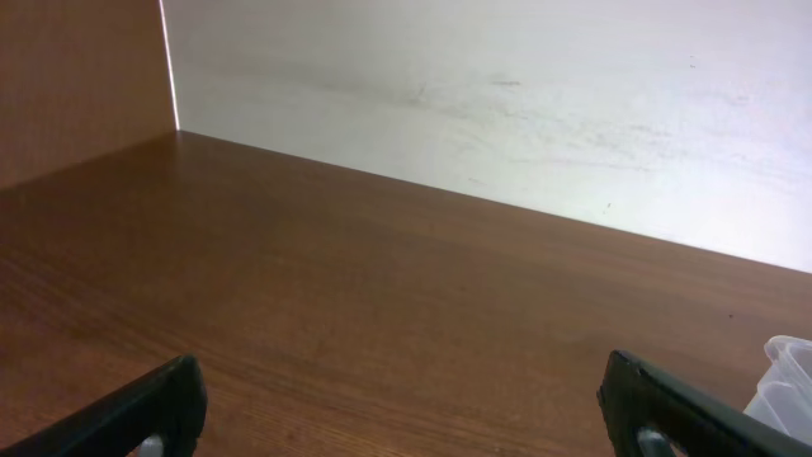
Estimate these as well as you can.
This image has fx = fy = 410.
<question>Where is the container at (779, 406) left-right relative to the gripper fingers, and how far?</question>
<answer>It comes to 21.9 centimetres right.</answer>
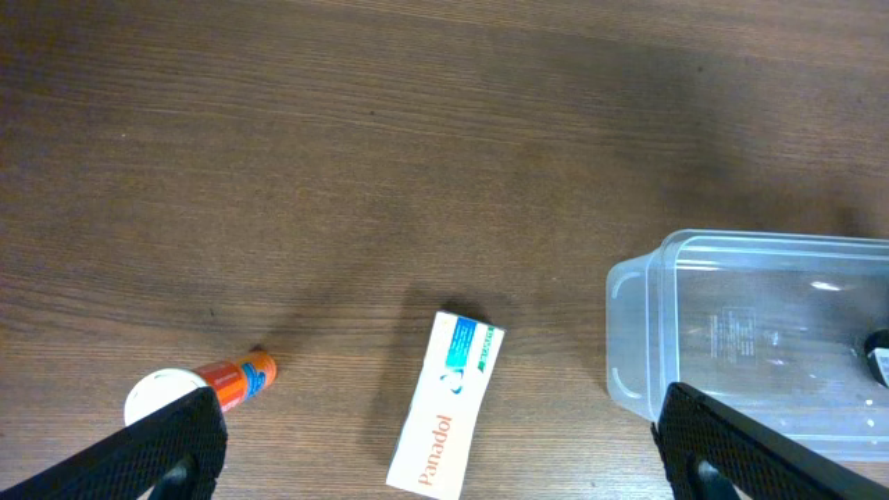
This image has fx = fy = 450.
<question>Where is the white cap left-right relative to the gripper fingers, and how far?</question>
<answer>It comes to 11.7 centimetres left.</answer>
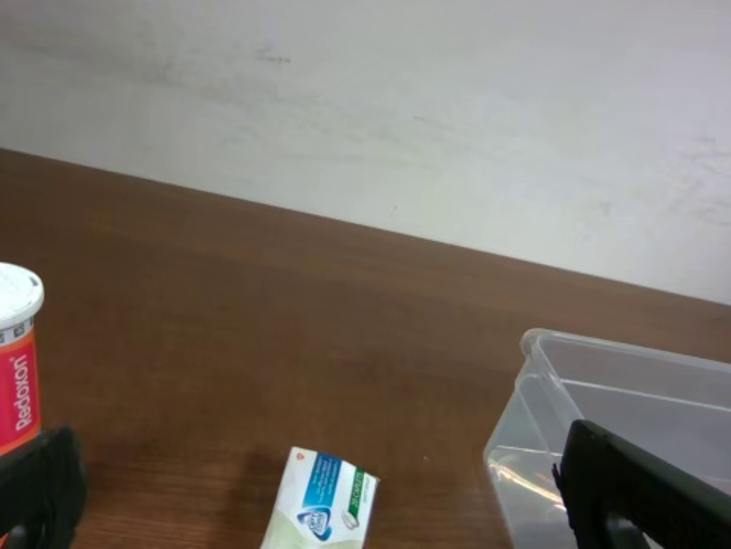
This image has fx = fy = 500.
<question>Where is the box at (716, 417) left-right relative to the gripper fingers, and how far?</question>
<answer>It comes to 27.5 centimetres right.</answer>
